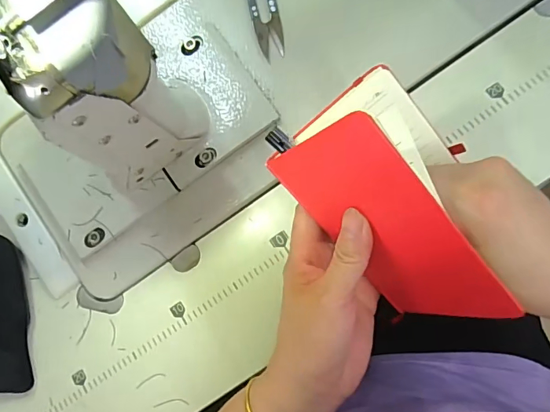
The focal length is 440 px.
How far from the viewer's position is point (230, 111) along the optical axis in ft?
1.175

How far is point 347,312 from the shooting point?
0.838 ft

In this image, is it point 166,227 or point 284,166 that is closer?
point 284,166

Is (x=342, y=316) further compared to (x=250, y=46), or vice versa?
(x=250, y=46)

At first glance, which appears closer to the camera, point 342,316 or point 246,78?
point 342,316

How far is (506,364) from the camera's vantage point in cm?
39.4

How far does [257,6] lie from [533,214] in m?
0.264

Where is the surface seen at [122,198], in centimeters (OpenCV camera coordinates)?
(-12.5, -0.6, 35.3)

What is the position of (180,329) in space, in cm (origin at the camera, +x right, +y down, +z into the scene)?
(-7.6, 9.9, 34.3)

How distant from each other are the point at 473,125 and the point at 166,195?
245 mm

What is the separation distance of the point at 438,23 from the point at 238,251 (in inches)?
9.35

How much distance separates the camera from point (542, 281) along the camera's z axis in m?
0.228

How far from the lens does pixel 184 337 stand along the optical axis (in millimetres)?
342

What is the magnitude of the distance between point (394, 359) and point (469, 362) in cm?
6.6

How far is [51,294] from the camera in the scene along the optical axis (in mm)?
361

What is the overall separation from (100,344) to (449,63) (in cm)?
35.8

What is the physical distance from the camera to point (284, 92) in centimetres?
36.2

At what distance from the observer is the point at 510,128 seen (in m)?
0.345

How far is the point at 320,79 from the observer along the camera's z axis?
360 millimetres

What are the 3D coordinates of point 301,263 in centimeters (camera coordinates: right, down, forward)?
(1.6, 3.7, 28.3)
